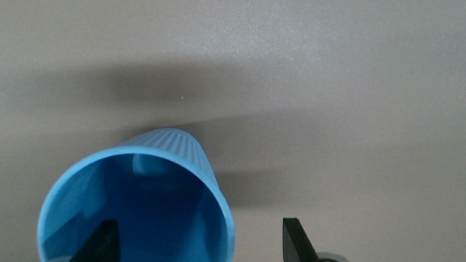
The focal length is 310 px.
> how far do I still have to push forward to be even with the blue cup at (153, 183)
7.4 cm
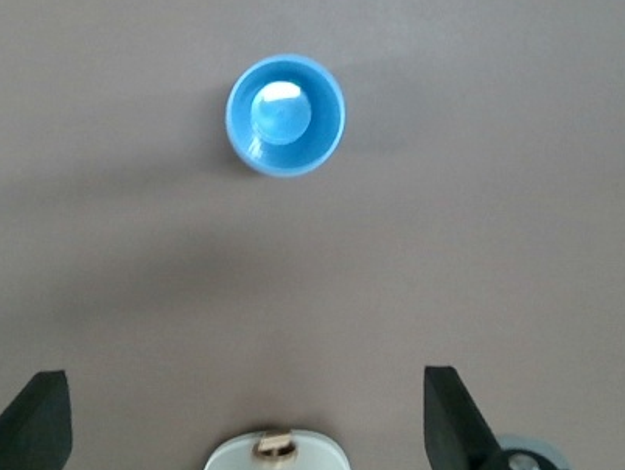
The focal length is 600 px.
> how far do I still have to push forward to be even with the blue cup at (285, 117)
36.2 cm
